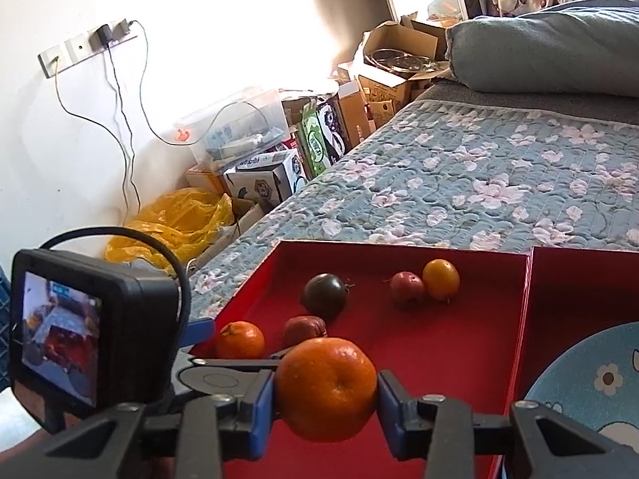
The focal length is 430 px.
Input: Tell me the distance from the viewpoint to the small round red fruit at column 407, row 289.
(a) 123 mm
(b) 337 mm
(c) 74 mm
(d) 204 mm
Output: b
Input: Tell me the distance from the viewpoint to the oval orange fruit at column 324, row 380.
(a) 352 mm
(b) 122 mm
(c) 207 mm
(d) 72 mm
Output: b
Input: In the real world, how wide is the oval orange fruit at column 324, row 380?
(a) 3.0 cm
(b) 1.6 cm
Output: a
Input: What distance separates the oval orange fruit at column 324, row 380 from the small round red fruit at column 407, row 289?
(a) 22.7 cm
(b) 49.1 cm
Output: a
